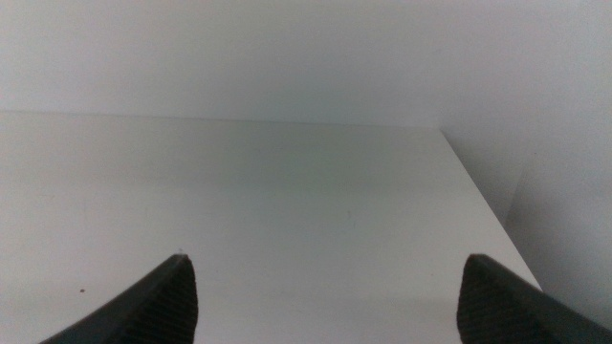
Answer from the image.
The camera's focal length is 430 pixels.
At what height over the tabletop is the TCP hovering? 15.9 centimeters.
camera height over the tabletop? 24.4 centimeters.
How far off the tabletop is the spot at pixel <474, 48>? 12.4 centimeters.
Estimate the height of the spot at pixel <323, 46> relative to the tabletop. 11.8 centimeters.
